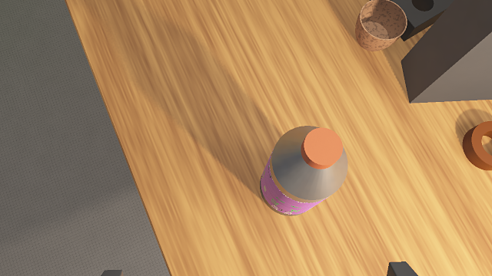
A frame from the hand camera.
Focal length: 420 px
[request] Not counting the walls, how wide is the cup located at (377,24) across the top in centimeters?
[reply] 5.5
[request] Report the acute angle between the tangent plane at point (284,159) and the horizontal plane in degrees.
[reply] 57
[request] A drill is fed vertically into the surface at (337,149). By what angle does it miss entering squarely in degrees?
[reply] 0
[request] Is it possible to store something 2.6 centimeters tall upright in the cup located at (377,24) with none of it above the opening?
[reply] Yes.
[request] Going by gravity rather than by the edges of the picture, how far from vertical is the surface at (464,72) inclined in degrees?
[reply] 0
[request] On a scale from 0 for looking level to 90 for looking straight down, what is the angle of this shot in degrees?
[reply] 72
